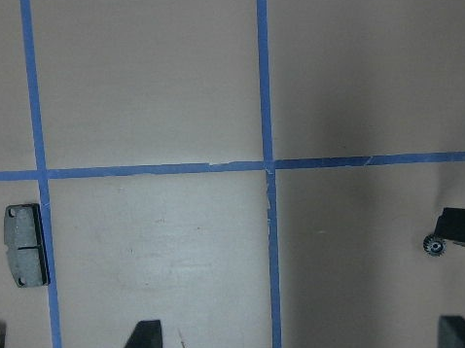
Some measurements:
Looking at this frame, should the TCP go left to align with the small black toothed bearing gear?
No
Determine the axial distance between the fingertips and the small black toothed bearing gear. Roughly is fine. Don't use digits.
Three hundred twelve millimetres
